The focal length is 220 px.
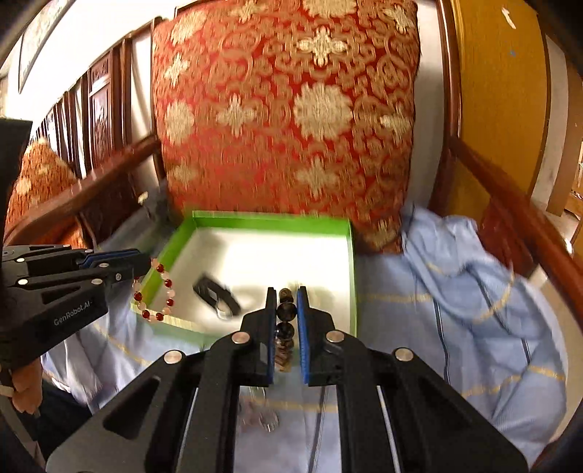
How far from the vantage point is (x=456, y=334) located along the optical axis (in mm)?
225

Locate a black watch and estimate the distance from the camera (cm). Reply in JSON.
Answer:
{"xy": [216, 297], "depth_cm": 27.4}

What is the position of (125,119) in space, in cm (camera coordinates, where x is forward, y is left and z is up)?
(48.6, 50.8, 36.4)

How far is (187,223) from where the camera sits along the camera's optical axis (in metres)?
0.363

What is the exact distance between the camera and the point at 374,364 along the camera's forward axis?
0.217 feet

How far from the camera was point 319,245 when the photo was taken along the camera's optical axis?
14.51 inches

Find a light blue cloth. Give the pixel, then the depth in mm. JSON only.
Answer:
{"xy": [456, 291], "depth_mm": 249}

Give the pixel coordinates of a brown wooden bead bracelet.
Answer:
(284, 313)

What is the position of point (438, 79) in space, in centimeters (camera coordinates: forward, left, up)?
(32.7, -34.1, 35.8)

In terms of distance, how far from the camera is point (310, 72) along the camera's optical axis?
222 millimetres

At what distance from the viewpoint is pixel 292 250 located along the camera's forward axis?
0.381 metres

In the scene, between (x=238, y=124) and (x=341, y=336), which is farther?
(x=238, y=124)

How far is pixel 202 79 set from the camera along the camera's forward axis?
248 mm

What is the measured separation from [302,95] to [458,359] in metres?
0.403

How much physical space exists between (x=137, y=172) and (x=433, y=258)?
2.720 ft

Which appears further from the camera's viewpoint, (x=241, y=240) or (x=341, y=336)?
(x=241, y=240)

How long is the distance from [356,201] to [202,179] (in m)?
0.250

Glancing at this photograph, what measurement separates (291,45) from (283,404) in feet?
1.428

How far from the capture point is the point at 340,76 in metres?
0.220

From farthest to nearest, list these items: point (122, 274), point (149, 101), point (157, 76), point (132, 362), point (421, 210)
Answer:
point (149, 101), point (421, 210), point (157, 76), point (132, 362), point (122, 274)
